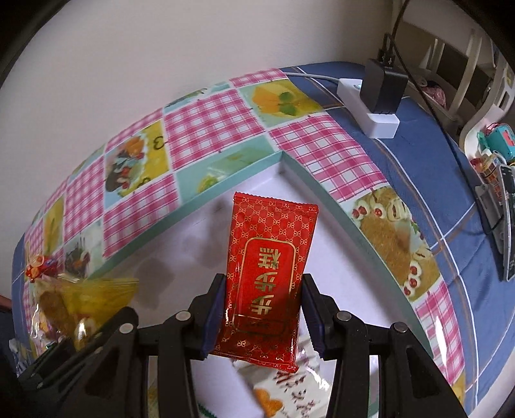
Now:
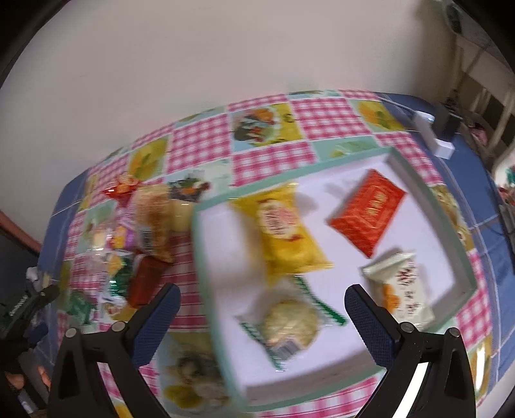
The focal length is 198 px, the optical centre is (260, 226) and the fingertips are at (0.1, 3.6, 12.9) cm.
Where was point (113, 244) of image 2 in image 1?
[42, 328]
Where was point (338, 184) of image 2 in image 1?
[203, 233]
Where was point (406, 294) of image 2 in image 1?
[292, 395]
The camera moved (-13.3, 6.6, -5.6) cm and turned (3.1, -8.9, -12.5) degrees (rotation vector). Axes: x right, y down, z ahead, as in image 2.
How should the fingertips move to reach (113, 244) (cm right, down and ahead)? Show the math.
Match in image 1: (42, 328)
Lens distortion: too large to triangulate
Estimated depth ≈ 22.1 cm
Right of the camera ≈ -20.7 cm
Down from the camera ≈ 2.5 cm
From the fingertips = (right, down, depth) - fingertips = (-20.7, 2.5, 22.1) - (0.1, 3.6, 12.9) = (-20.8, -1.1, 9.2) cm
Between the fingers? no
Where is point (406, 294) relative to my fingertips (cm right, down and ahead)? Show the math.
Match in image 1: (292, 395)
Lens distortion: too large to triangulate
Estimated depth ≈ 14.9 cm
Right of the camera ≈ 14.5 cm
Down from the camera ≈ 6.7 cm
From the fingertips = (right, down, depth) - fingertips = (14.5, 6.7, 14.9) - (0.1, 3.6, 12.9) = (14.4, 3.1, 2.0) cm
Between the fingers? no
